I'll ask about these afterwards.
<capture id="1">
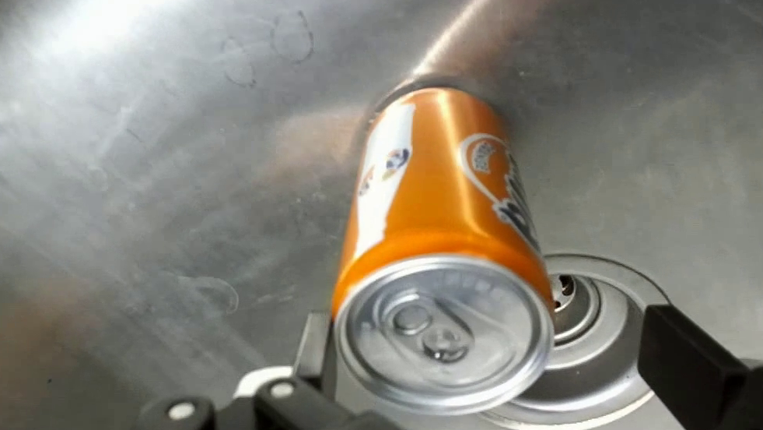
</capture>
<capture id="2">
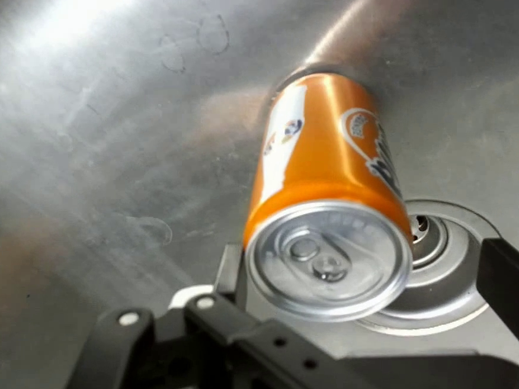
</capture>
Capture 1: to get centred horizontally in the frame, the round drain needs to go left.
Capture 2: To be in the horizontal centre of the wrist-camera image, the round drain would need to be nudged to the left.
